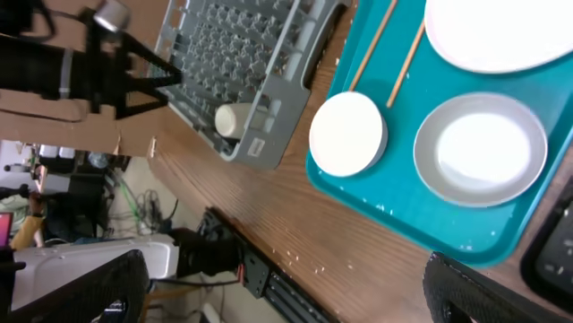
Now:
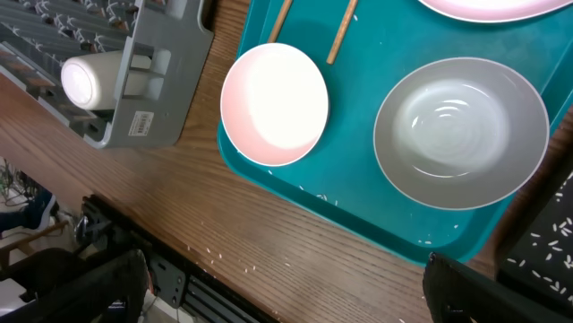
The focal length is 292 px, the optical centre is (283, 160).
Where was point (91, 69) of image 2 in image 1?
[232, 112]
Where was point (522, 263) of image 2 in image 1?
[560, 271]
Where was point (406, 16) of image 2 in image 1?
[445, 72]
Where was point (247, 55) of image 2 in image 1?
[330, 100]
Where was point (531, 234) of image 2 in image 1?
[565, 242]
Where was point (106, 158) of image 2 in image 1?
[225, 179]
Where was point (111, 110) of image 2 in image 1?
[239, 138]
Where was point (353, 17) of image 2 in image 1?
[406, 75]
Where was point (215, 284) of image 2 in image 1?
[290, 282]
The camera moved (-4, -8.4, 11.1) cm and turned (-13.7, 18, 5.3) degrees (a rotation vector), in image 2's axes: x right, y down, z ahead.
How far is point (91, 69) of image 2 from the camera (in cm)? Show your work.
Same point in image 1: (232, 112)
Lens distortion: small
With the camera's turn undone = (232, 112) rotated by (13.7, -18, -5.3) degrees = (111, 35)
Parallax in y = 35 − 69 = -34 px
Pixels from centre = 35 − 160 = -125 px
Depth = (focal length × move down − pixels from centre × move ahead) / parallax = (292 × (-8.4) − (-125) × 11.1) / (-34) = (-2452.8 − (-1387.5)) / (-34) = -1065.3 / (-34) = 31.3 cm
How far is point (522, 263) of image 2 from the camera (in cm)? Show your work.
Same point in image 1: (560, 271)
Lens distortion: small
With the camera's turn undone = (560, 271) rotated by (13.7, -18, -5.3) degrees = (419, 167)
Parallax in x = 419 − 522 = -103 px
Pixels from centre = 419 − 283 = 136 px
Depth = (focal length × move right − pixels from centre × move ahead) / parallax = (292 × (-4) − 136 × 11.1) / (-103) = (-1168 − 1509.6) / (-103) = -2677.6 / (-103) = 26.0 cm
